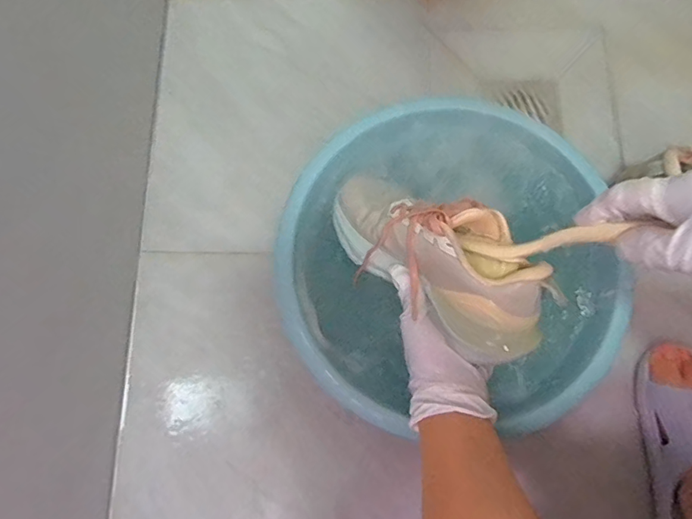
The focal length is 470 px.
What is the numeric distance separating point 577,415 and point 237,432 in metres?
0.399

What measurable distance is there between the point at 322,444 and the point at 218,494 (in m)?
0.130

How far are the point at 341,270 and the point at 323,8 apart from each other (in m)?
0.381

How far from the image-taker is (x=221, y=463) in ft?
1.761

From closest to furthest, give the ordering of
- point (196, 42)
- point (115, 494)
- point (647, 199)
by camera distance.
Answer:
1. point (647, 199)
2. point (115, 494)
3. point (196, 42)

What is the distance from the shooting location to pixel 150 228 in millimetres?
594

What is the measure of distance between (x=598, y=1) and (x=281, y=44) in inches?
17.06

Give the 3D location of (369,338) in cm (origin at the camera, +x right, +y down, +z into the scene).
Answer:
(2.3, 7.9, 46.8)

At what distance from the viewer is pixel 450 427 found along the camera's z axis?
368 millimetres

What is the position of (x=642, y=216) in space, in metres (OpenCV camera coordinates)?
(0.186, -0.027, 0.301)

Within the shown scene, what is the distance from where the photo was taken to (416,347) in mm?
422

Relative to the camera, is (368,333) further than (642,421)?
No

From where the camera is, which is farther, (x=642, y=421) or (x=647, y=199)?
(x=642, y=421)

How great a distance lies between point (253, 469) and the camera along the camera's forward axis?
1.759ft

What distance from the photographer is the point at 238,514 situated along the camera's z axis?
20.72 inches

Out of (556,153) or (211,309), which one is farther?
(211,309)

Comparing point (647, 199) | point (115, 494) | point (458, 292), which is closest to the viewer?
point (647, 199)

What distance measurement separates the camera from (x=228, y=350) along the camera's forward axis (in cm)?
55.6

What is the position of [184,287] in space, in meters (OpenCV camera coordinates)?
(-0.199, 0.035, 0.568)

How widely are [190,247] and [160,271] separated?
0.151 feet

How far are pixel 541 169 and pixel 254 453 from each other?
1.460ft

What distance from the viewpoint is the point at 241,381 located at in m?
0.551

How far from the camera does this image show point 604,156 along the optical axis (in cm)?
62.4
